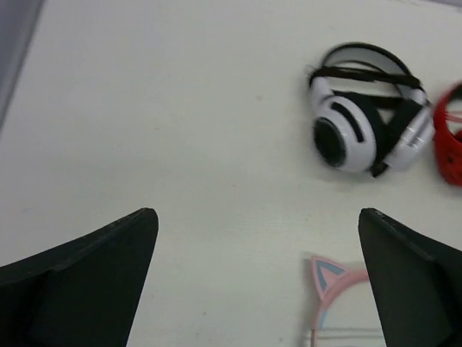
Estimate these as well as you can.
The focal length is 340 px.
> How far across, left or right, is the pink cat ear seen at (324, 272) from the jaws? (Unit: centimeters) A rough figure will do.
7 cm right
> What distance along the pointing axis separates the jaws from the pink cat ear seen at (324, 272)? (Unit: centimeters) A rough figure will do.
9 cm
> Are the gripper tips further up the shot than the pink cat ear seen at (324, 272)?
yes
